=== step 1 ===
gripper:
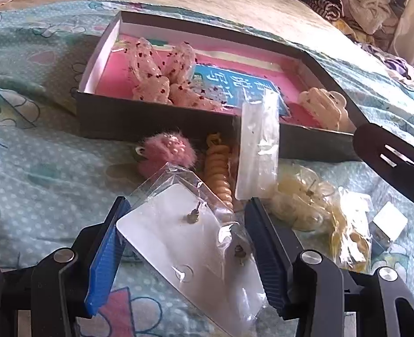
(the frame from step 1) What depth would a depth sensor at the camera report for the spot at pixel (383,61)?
50.7 inches
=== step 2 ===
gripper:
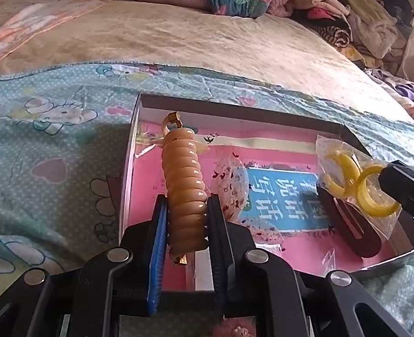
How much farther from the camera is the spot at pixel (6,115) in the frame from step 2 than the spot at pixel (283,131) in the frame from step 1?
1.5 inches
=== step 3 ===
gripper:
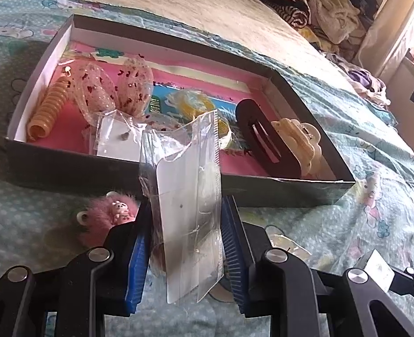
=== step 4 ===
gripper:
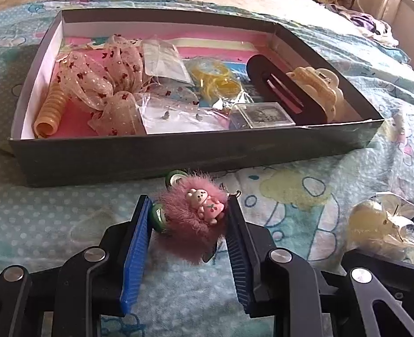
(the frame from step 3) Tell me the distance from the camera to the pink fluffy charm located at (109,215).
5.3 inches
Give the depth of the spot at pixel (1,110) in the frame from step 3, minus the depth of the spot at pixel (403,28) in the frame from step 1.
-46.8 inches
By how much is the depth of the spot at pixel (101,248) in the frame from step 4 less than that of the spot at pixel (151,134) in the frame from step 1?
4.8 inches
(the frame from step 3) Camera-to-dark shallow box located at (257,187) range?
7.8 inches
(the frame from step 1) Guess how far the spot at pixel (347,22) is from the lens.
57.7 inches
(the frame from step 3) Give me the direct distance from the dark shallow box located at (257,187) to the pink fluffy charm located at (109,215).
4.3 inches
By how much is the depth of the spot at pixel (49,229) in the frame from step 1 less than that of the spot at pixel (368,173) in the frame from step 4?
3.0 inches
